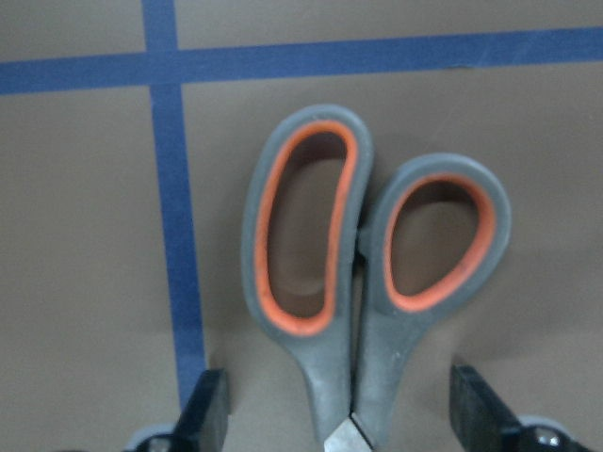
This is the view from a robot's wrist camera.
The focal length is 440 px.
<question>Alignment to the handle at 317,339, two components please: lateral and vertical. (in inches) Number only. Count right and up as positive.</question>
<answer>-0.3, 1.0</answer>
